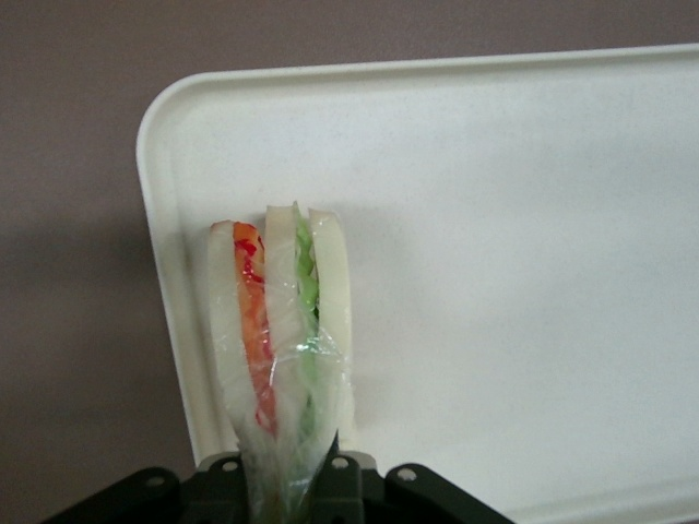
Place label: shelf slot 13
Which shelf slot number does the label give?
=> The label gives shelf slot 13.
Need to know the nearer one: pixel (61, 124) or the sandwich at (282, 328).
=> sandwich at (282, 328)
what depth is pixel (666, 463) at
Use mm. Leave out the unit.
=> 260
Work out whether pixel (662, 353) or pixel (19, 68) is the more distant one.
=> pixel (662, 353)
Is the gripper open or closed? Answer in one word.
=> Closed
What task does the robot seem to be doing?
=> Picking or placing a wrapped sandwich
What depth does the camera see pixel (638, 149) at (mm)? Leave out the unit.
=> 222
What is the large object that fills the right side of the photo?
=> A white tray
